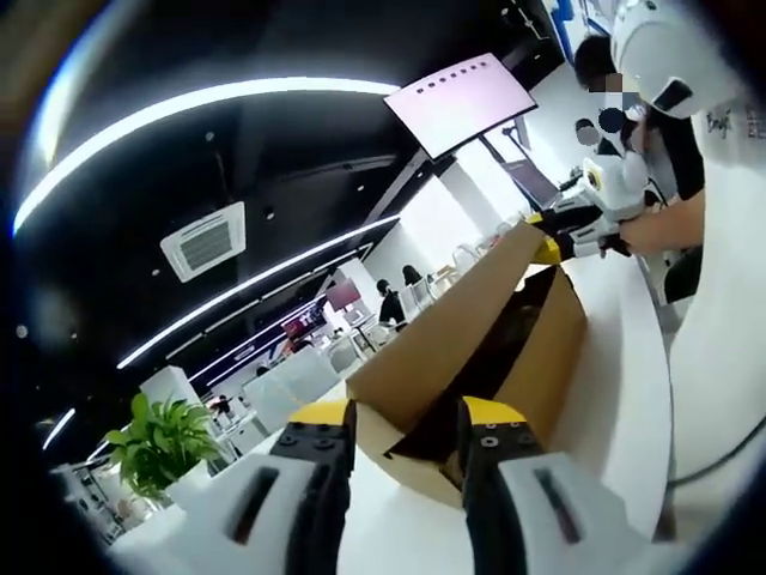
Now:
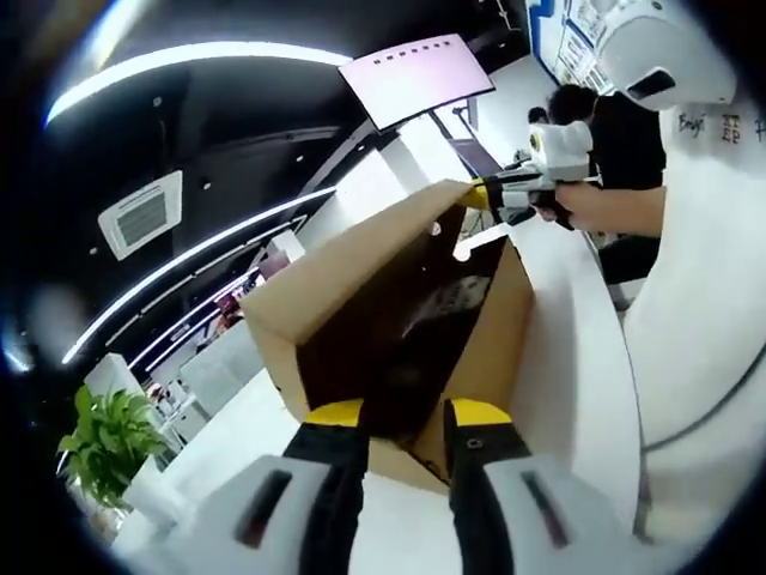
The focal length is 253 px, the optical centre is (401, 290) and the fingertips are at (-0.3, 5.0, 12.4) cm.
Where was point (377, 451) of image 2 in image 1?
[411, 467]
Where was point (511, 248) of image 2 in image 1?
[562, 276]
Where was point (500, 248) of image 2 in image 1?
[552, 276]
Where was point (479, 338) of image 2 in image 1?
[525, 361]
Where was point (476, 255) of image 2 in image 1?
[530, 284]
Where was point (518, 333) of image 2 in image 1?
[567, 360]
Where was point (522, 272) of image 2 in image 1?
[574, 298]
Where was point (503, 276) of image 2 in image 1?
[552, 302]
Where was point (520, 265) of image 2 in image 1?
[571, 291]
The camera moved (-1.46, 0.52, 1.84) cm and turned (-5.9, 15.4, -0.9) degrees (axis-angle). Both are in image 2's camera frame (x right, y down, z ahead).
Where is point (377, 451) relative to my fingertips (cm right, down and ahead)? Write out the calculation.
Match in image 1: (411, 467)
Lens distortion: too large to triangulate
Depth: about 13.1 cm
Right of the camera: about -1.5 cm
Down from the camera: about 9.8 cm
Offset = (right, down, depth) - fingertips = (-1.5, 9.8, 13.1) - (-0.3, 5.0, 12.4) = (-1.2, 4.8, 0.7) cm
If I closed now, would that point be between the fingertips? no
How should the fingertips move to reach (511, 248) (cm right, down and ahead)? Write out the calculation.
Match in image 1: (562, 276)
Lens distortion: too large to triangulate
Depth: about 29.7 cm
Right of the camera: about 14.0 cm
Down from the camera: about -5.3 cm
Offset = (right, down, depth) - fingertips = (14.0, -5.3, 29.7) - (-0.3, 5.0, 12.4) = (14.3, -10.3, 17.3) cm
If I closed now, would that point be between the fingertips? no
